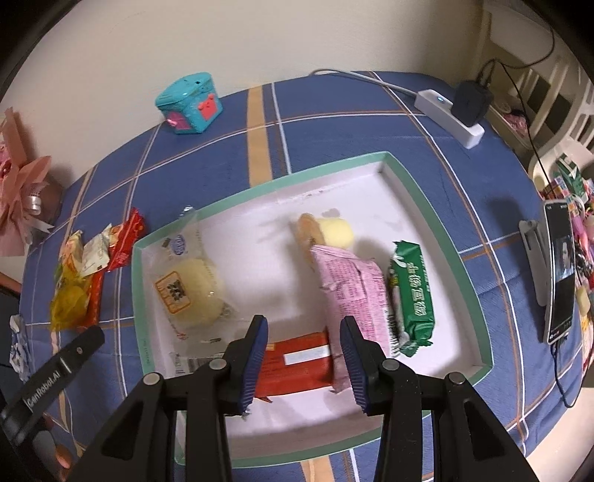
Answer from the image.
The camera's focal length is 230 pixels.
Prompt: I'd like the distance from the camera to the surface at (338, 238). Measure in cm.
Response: 16.7 centimeters, roughly.

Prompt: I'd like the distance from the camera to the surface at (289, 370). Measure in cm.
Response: 14.7 centimeters, roughly.

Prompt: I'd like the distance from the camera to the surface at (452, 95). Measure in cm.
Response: 28.9 centimeters, roughly.

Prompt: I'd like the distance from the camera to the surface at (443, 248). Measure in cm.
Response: 17.4 centimeters, roughly.

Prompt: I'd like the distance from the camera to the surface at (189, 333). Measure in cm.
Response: 17.0 centimeters, roughly.

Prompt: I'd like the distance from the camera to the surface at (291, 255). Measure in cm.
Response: 20.4 centimeters, roughly.

